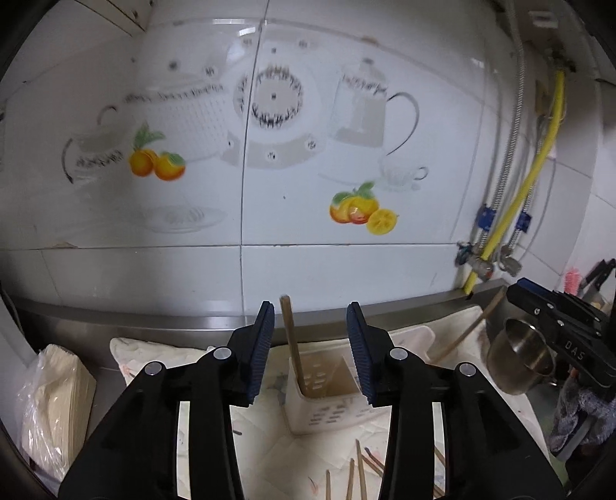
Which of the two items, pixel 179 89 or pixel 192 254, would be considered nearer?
pixel 179 89

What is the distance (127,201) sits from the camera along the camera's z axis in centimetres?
19.8

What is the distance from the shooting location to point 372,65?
0.196 m

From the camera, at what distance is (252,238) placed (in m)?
0.264

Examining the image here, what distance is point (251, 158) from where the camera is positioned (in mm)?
220

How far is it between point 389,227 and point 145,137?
313 mm

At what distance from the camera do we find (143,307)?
266 mm

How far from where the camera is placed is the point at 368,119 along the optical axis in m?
0.228

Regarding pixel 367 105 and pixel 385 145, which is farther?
pixel 385 145

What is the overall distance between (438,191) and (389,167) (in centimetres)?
9.8

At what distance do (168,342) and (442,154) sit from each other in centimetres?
45.6

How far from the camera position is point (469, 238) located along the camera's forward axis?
0.371m

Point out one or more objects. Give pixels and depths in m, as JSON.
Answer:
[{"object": "pale cloth", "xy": [162, 354], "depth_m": 0.247}]

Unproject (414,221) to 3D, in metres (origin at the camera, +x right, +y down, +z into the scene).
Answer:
(0.148, -0.039, 0.315)

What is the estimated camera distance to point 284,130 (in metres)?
0.214

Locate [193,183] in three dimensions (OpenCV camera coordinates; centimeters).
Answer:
(-12.0, -6.7, 21.5)

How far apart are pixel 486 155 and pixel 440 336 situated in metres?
0.365

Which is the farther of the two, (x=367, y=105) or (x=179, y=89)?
(x=367, y=105)
